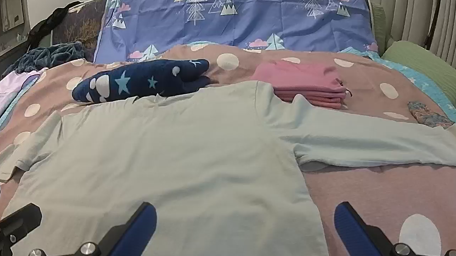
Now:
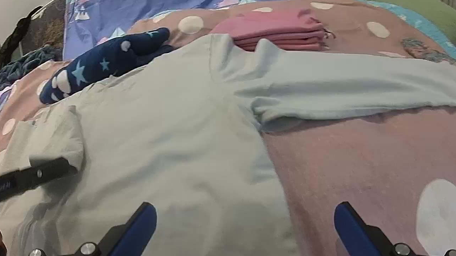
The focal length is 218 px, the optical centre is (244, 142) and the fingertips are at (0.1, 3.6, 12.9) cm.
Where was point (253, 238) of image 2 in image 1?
[295, 237]
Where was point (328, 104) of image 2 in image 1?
[345, 155]
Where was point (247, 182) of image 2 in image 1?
[290, 201]
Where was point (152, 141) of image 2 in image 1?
[208, 163]
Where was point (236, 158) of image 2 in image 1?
[282, 186]
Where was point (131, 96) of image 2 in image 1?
[183, 120]
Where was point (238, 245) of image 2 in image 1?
[284, 242]
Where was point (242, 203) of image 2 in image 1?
[288, 214]
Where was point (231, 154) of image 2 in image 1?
[279, 182]
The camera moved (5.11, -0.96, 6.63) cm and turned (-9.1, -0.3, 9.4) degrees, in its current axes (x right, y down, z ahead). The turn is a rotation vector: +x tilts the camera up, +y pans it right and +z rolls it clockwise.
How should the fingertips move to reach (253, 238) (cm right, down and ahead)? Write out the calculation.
Same point in image 1: (295, 237)
Lens distortion: too large to triangulate
Estimated depth ≈ 12.0 cm
Right of the camera ≈ 0.5 cm
Down from the camera ≈ 5.7 cm
From the fingertips = (right, down, depth) - fingertips = (0.5, 5.7, 12.0) - (0.1, 3.6, 12.9) = (0.4, 2.1, -0.9) cm
Is that point where the fingertips would close? maybe
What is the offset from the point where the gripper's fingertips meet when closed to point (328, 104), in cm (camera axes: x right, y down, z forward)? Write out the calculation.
Same point in image 1: (345, 155)
Lens distortion: too large to triangulate
Estimated depth ≈ 19.1 cm
Right of the camera ≈ 7.9 cm
Down from the camera ≈ -3.6 cm
From the fingertips = (right, down, depth) - fingertips = (7.9, -3.6, 19.1) - (0.1, 3.6, 12.9) = (7.8, -7.2, 6.2) cm
Is that point where the fingertips would close? no
